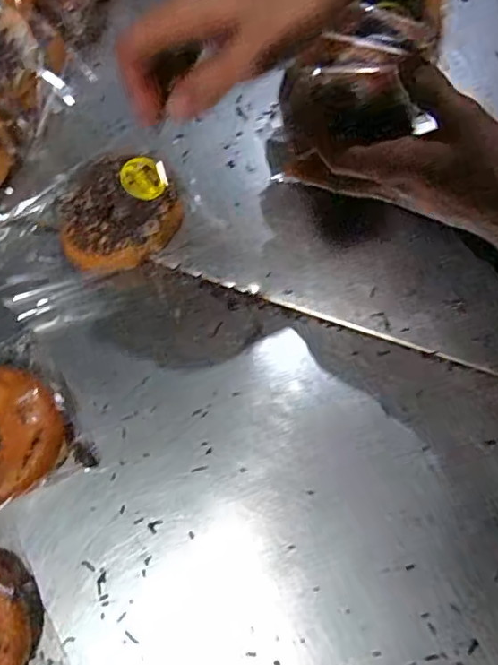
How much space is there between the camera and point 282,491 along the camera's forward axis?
0.408 m

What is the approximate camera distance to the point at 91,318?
1.450 ft

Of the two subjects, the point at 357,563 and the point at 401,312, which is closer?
the point at 357,563

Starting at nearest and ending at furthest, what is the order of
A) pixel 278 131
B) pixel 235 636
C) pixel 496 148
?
pixel 496 148 < pixel 235 636 < pixel 278 131

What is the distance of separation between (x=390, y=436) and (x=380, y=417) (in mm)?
16

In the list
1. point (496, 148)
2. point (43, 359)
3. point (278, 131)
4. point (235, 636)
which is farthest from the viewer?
point (278, 131)

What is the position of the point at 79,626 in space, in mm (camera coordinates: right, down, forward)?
(-115, 198, 386)

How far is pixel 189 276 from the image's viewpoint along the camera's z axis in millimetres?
457

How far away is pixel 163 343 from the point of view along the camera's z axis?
0.439 meters

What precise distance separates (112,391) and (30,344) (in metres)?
0.075

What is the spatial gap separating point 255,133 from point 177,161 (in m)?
0.074

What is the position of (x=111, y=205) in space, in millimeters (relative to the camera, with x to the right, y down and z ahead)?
(-112, -103, 440)

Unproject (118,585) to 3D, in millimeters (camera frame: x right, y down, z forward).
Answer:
(-90, 173, 391)

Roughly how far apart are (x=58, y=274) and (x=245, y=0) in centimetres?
26.1

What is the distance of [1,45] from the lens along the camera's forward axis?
1.422ft

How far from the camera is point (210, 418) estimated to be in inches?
16.54

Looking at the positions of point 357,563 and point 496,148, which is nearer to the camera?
point 496,148

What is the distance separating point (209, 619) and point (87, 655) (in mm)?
84

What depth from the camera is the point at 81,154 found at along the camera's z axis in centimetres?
50.4

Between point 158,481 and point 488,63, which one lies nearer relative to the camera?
point 158,481

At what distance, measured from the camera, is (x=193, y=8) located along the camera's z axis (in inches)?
11.27

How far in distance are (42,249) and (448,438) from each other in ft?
1.172

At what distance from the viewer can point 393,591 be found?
39.1 centimetres
